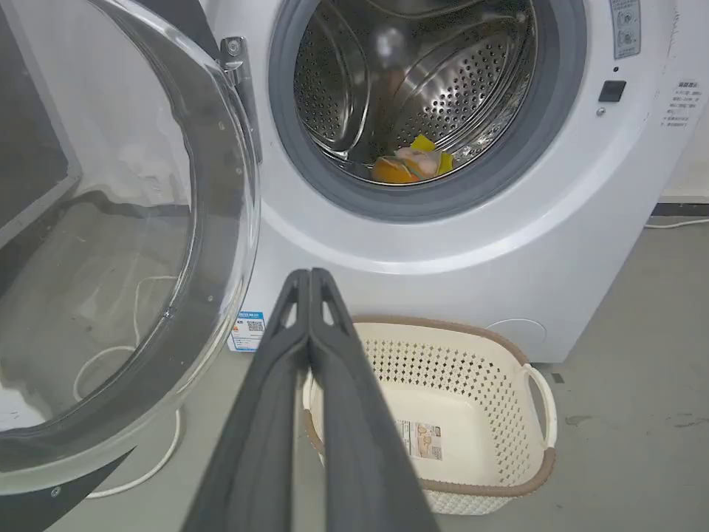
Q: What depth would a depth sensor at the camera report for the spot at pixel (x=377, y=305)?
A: ~0.598m
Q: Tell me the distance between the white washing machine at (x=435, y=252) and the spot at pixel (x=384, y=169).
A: ~0.234m
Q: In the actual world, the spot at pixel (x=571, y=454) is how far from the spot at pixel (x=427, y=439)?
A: ~0.220m
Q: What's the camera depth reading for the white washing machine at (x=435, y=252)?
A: ~0.548m
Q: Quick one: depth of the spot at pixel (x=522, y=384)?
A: ~0.529m
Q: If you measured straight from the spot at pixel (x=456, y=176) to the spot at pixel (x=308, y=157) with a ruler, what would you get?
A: ~0.208m
